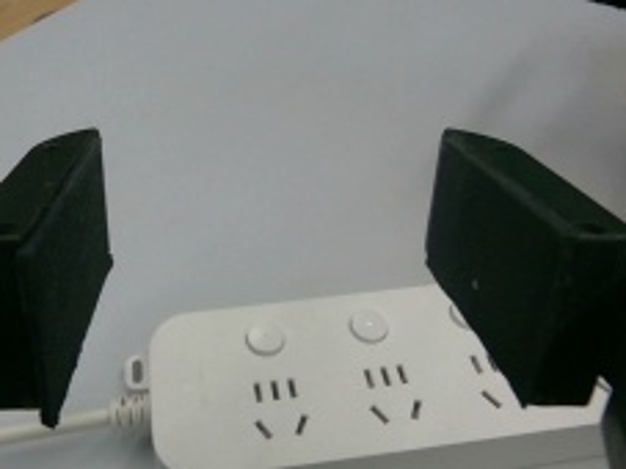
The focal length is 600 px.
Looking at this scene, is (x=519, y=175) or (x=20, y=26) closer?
(x=519, y=175)

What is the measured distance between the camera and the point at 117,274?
293mm

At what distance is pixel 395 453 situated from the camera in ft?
0.713

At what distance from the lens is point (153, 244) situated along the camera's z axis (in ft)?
1.010

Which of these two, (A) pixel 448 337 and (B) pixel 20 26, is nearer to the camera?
(A) pixel 448 337

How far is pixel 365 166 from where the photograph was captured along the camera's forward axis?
0.363 meters

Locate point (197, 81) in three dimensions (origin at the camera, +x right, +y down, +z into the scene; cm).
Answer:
(-8.2, -10.9, 41.3)

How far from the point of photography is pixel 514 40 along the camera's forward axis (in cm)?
47.9

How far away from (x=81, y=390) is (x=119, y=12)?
1.126 ft

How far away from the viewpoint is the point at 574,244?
0.079 meters

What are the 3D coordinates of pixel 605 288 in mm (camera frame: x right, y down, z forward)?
(37, 7, 83)

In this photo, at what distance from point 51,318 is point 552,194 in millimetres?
72

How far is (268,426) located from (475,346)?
0.088m

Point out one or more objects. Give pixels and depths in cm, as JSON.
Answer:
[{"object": "strip", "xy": [362, 404], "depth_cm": 22.7}]

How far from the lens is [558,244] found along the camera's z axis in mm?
81

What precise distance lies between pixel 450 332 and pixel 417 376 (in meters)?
0.026

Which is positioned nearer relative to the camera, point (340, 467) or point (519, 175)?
point (519, 175)

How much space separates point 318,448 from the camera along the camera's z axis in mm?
214
